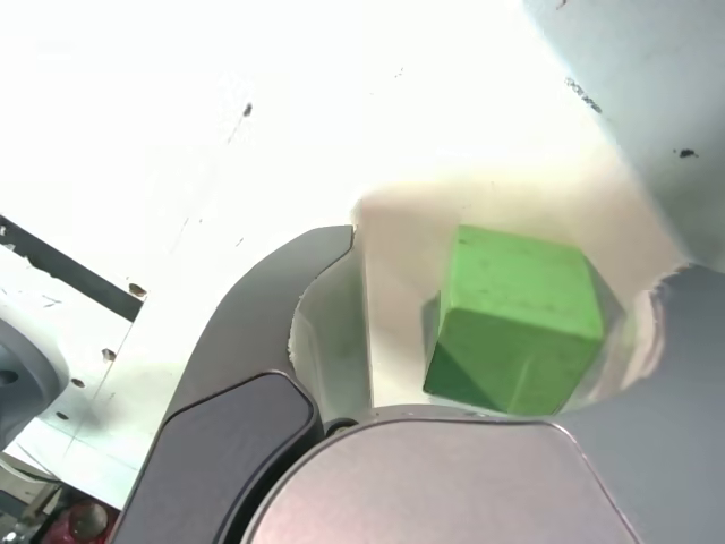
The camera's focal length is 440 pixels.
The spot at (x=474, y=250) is 0.02 metres above the table.
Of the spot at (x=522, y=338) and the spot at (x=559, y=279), the spot at (x=522, y=338) is higher.
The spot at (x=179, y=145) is 0.00 metres above the table.
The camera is 0.13 metres above the table.
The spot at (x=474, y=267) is 0.03 metres above the table.
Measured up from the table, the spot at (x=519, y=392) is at 0.05 metres.
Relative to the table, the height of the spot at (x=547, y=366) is 0.05 metres.
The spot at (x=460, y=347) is 0.05 metres above the table.
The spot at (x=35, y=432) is 0.00 metres above the table.
